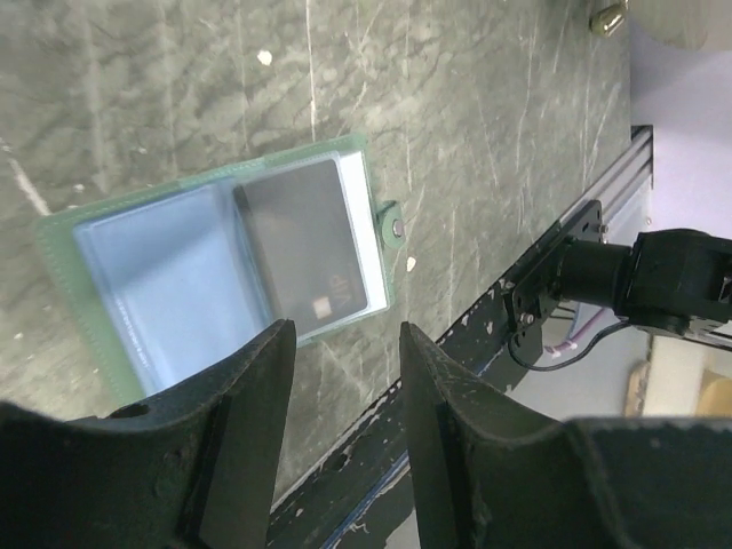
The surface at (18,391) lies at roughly 0.17 metres from the camera.
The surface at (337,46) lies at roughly 0.24 metres from the camera.
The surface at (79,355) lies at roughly 0.18 metres from the camera.
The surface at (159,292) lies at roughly 0.20 metres from the camera.
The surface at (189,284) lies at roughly 0.20 metres from the camera.
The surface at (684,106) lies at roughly 0.56 metres from the camera.
